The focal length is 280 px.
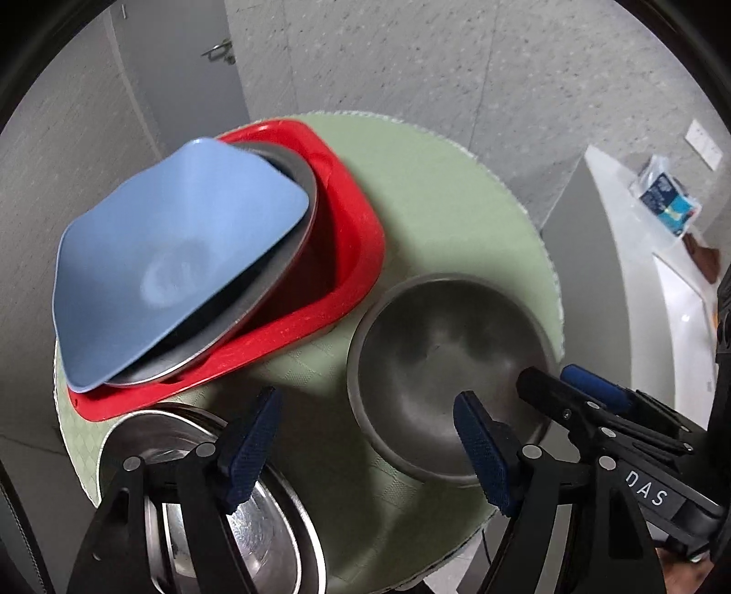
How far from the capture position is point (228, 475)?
0.211 ft

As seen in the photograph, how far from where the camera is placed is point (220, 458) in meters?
0.07

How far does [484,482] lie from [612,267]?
0.60m

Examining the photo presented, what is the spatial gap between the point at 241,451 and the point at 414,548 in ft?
0.66

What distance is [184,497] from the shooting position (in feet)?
0.17

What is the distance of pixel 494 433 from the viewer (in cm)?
8.3

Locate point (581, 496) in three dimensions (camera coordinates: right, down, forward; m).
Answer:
(0.067, 0.056, 0.058)

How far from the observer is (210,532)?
0.04 meters

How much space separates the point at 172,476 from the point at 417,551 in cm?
21.3

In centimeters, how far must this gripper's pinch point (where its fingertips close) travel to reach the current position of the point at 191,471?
8.6

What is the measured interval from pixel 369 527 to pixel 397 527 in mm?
23

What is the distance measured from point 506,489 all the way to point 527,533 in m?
0.02

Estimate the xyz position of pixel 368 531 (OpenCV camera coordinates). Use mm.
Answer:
(0, 175, 189)

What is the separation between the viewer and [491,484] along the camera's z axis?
0.240 feet

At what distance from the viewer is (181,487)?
0.174 feet

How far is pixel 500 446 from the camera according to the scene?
0.08 metres

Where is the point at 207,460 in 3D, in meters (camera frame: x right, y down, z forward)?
(-0.046, 0.041, 0.066)

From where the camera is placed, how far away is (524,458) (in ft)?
0.22
